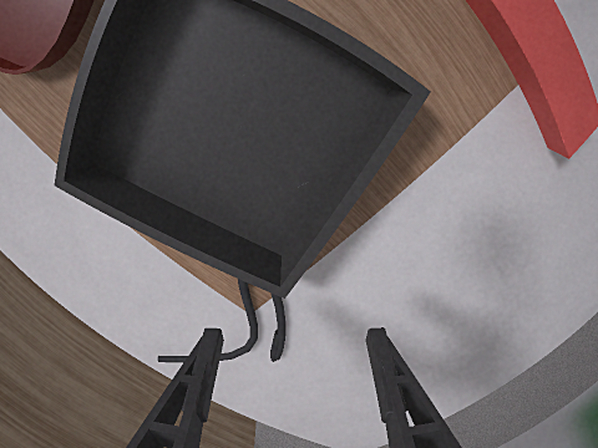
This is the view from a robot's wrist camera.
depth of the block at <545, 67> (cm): 11
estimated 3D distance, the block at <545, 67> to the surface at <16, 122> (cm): 32
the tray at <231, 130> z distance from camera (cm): 15
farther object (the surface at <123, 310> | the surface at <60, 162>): surface at <123, 310>
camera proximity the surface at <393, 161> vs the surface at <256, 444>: surface at <393, 161>
